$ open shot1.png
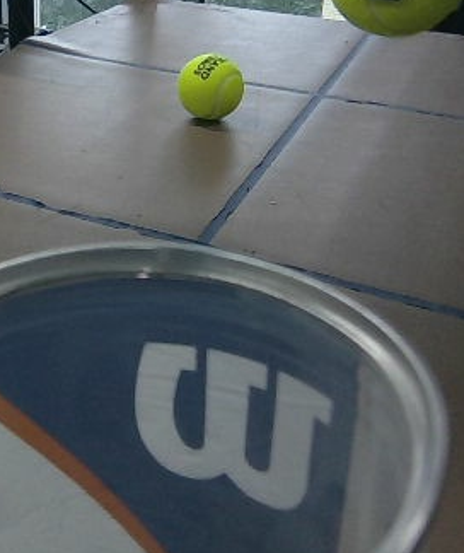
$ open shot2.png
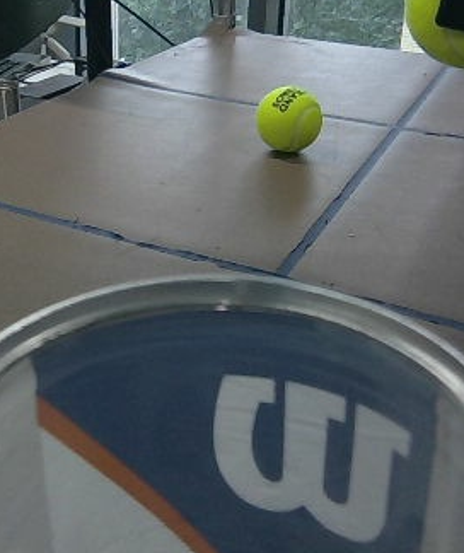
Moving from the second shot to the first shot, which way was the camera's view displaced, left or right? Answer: right
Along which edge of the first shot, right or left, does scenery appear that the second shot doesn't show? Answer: right
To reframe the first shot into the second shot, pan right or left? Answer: left
